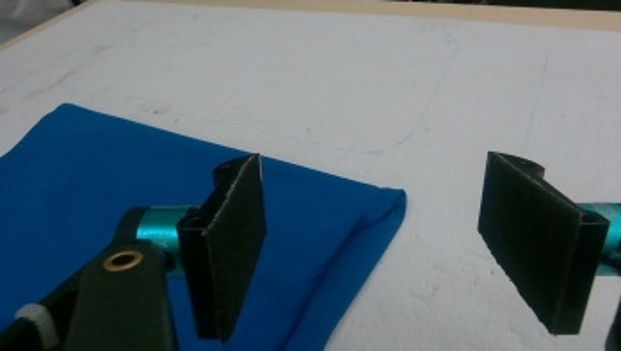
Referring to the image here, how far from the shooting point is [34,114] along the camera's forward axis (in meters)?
0.406

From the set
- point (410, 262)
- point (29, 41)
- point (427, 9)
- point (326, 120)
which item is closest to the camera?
point (410, 262)

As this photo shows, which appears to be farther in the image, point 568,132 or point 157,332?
point 568,132

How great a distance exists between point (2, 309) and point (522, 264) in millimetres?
276

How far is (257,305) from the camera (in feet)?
0.637

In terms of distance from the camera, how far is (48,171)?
0.321 metres

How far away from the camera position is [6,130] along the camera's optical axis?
0.394 m

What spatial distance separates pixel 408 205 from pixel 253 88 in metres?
0.194

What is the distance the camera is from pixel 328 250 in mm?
206

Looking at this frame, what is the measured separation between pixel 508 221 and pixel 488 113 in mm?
199

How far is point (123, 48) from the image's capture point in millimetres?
485

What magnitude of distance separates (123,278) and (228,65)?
0.361m

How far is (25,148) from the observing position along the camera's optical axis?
1.146 ft

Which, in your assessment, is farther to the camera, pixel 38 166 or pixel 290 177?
pixel 38 166

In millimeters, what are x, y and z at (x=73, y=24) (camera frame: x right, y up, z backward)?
(-349, 224, -595)

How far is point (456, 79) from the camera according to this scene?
300mm

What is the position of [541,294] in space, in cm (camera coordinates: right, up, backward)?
(4.9, -2.5, -7.7)

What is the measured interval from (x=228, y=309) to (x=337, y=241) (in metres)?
0.133

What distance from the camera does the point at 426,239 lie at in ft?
0.672

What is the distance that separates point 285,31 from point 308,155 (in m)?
0.213

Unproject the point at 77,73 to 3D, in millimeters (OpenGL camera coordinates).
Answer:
(-266, 116, -460)

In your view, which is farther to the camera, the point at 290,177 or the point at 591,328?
the point at 290,177

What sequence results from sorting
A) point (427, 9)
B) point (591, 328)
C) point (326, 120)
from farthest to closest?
1. point (427, 9)
2. point (326, 120)
3. point (591, 328)
